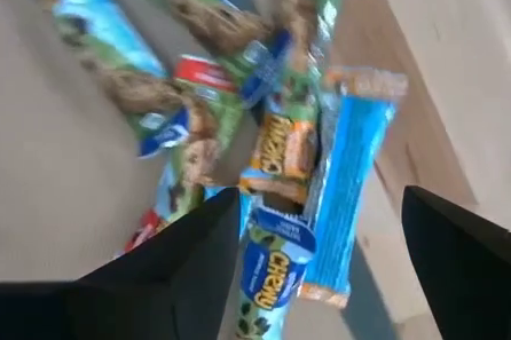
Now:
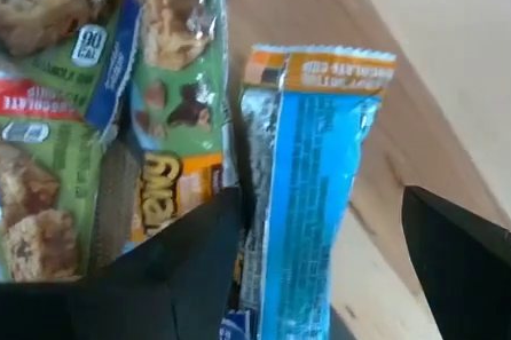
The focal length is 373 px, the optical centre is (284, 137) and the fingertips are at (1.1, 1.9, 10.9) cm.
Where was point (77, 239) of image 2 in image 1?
[218, 160]
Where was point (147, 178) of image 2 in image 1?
[271, 128]
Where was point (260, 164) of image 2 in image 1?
[328, 134]
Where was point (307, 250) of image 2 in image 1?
[349, 183]
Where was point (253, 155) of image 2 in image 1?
[324, 128]
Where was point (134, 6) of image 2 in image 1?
[286, 36]
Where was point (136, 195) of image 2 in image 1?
[260, 138]
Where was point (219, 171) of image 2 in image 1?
[310, 132]
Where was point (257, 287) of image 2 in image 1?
[316, 203]
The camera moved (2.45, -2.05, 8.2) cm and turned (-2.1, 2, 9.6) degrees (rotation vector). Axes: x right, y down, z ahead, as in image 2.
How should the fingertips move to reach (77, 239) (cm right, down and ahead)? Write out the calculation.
In image 1: (218, 160)
Lens distortion: small
With the camera's turn undone = (218, 160) rotated by (2.1, -2, -9.6) degrees = (208, 158)
Disparity in x = 208 − 77 = 131 px
Pixels from centre = 208 − 284 = -76 px
Depth = (focal length × move right − pixels from centre × move ahead) / disparity = (373 × 2.45 − (-76) × 8.2) / 131 = (913.85 − (-623.2)) / 131 = 1537.05 / 131 = 11.7 cm
Right of the camera = (x − centre x) × depth / focal length = (77 − 284) × 11.7 / 373 = -6.5 cm
Down from the camera = (y − centre y) × depth / focal length = (239 − 137) × 11.7 / 373 = 3.2 cm
From the fingertips = (right, down, depth) − fingertips = (-6.5, 3.2, 11.7) − (1.1, 1.9, 10.9) = (-7.6, 1.3, 0.8) cm
If I closed now, would that point be between the fingertips? no
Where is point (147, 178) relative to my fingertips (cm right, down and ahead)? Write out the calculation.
In image 1: (271, 128)
Lens distortion: small
With the camera's turn undone = (271, 128) rotated by (2.1, -2, -9.6) degrees = (256, 118)
Disparity in x = 256 − 147 = 109 px
Pixels from centre = 256 − 284 = -28 px
Depth = (focal length × move right − pixels from centre × move ahead) / disparity = (373 × 2.45 − (-28) × 8.2) / 109 = (913.85 − (-229.6)) / 109 = 1143.45 / 109 = 10.5 cm
Right of the camera = (x − centre x) × depth / focal length = (147 − 284) × 10.5 / 373 = -3.9 cm
Down from the camera = (y − centre y) × depth / focal length = (178 − 137) × 10.5 / 373 = 1.2 cm
From the fingertips = (right, down, depth) − fingertips = (-3.9, 1.2, 10.5) − (1.1, 1.9, 10.9) = (-5.0, -0.7, -0.4) cm
If I closed now, would that point be between the fingertips? maybe
